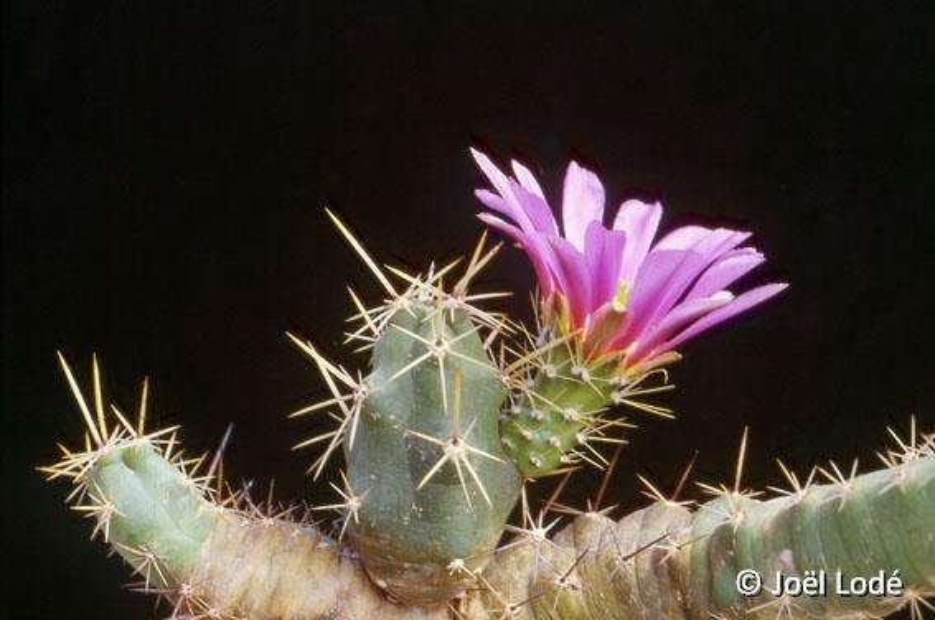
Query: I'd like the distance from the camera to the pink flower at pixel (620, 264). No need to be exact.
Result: Approximately 15 inches.
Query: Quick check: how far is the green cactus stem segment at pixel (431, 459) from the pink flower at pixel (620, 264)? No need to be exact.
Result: Approximately 2 inches.
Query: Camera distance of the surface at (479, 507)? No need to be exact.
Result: Approximately 16 inches.
